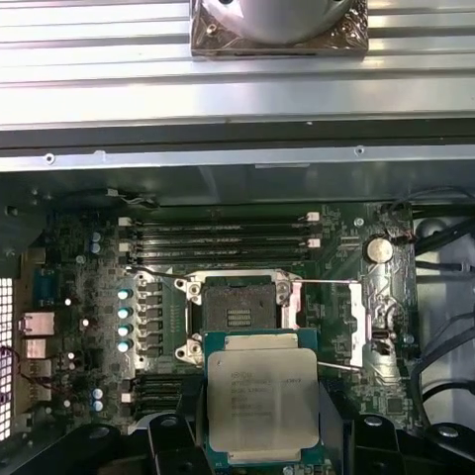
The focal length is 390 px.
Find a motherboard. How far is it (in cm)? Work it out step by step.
Location: (137, 282)
Edges: (53, 320), (416, 315)
Size in the image = √((416 - 53)² + (320 - 315)²) = 363 px
Actual size ≈ 28.1 cm
Depth = focal length · actual size / size in the image = 390 · 28.1 / 363 = 30.2 cm
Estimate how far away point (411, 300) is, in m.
0.314
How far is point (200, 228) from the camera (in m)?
0.320
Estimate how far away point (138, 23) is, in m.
0.357
